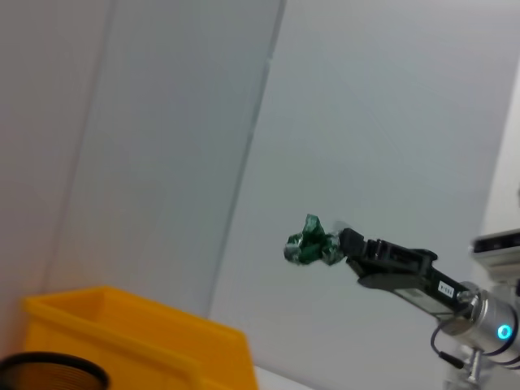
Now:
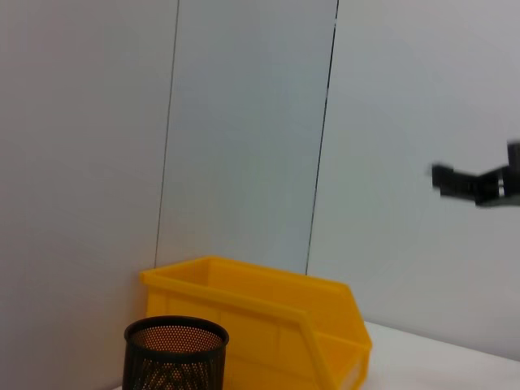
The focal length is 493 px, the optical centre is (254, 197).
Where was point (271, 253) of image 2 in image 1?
[173, 289]
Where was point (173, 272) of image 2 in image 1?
[61, 301]
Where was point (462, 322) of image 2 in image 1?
[348, 378]
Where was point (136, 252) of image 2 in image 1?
[23, 275]
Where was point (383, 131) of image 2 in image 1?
[299, 182]
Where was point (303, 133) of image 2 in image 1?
[223, 172]
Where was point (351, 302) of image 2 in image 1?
[244, 352]
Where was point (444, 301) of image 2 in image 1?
[333, 355]
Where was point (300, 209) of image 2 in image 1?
[209, 246]
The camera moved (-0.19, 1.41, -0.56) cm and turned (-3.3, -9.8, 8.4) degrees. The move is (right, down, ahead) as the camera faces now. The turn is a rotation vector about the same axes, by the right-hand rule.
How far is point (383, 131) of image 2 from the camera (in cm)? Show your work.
In image 1: (299, 182)
Lens distortion: small
Corrected for the turn = (299, 182) rotated by (3.3, 9.8, -8.4) degrees = (381, 140)
Parallax in y = 140 - 131 = 9 px, too small to triangulate
Depth ~ 83.1 cm
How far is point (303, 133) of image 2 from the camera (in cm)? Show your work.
In image 1: (223, 172)
Lens distortion: small
Corrected for the turn = (223, 172) rotated by (3.3, 9.8, -8.4) degrees = (302, 142)
Parallax in y = 142 - 133 = 9 px, too small to triangulate
Depth ~ 82.4 cm
